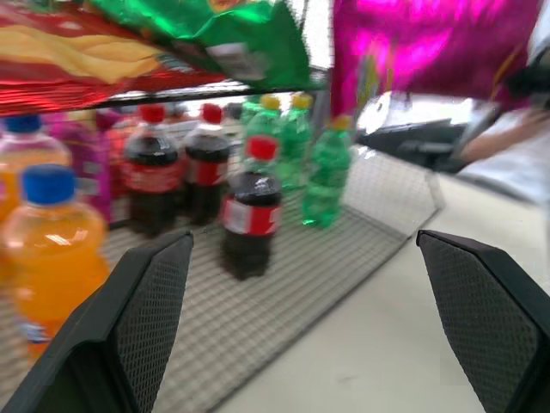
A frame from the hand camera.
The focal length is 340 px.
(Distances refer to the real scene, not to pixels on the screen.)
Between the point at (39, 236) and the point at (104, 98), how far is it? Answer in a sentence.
The Euclidean distance from the point at (104, 98) to the point at (39, 236) measures 10 cm.
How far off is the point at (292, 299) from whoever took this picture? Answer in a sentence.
The distance between the lens and the point at (292, 299) is 35 cm.
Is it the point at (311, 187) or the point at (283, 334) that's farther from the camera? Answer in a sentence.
Of the point at (311, 187) and the point at (283, 334), the camera is farther from the point at (311, 187).
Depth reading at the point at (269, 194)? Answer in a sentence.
The point at (269, 194) has a depth from the camera of 33 cm.
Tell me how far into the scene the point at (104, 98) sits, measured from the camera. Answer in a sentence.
From the lens, the point at (104, 98) is about 16 cm away.
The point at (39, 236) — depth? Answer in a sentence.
The point at (39, 236) is at a depth of 20 cm.
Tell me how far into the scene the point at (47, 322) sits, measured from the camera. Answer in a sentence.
The point at (47, 322) sits 21 cm from the camera.
